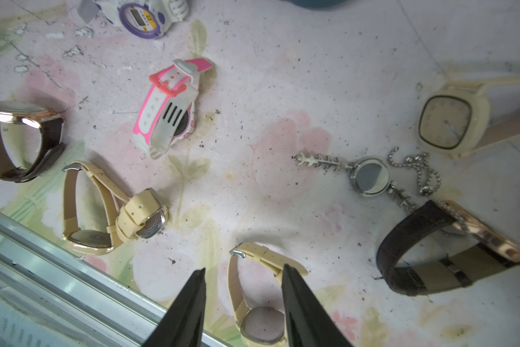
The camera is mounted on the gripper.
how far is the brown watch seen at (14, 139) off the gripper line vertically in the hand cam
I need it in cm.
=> 2.6 up
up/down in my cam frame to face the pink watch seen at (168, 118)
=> up
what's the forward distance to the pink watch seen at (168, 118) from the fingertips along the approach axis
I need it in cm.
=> 8.8
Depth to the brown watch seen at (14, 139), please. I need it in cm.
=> 19.0
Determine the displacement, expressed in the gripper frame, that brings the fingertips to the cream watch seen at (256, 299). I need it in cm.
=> 1.1 right, 8.4 down, 4.3 forward
